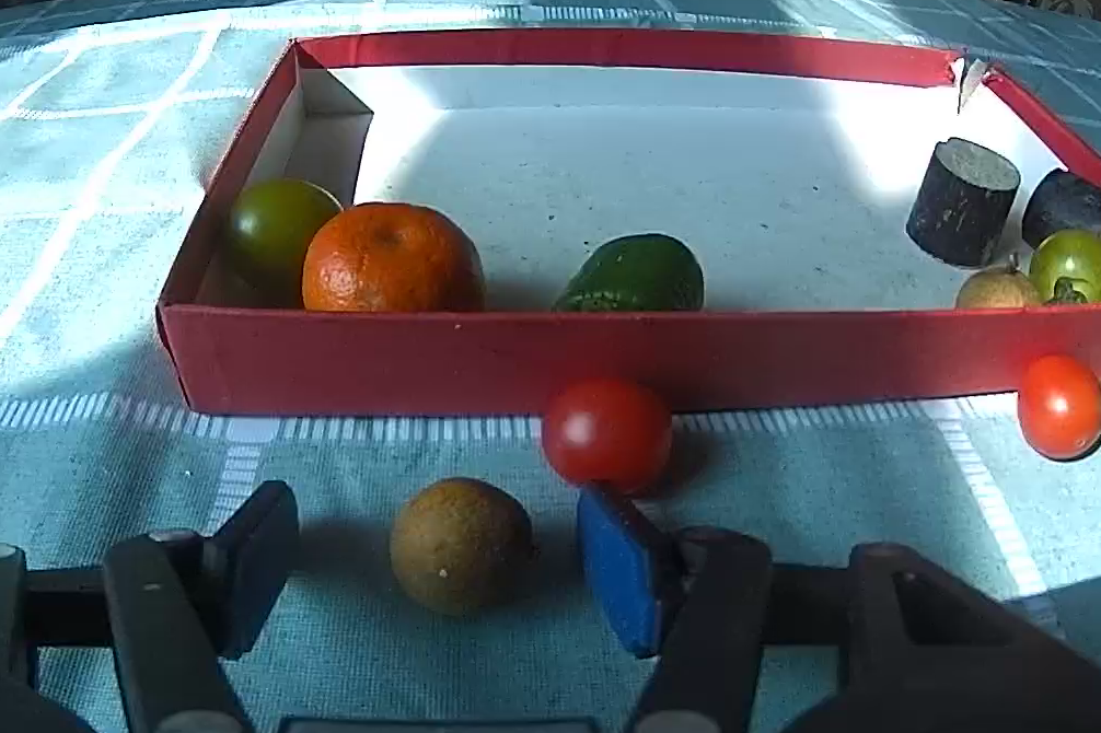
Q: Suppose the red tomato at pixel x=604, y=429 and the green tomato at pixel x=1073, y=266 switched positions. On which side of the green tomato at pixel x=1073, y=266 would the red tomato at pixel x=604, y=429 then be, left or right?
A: Right
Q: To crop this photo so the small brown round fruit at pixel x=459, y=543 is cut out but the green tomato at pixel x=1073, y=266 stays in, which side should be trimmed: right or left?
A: Left
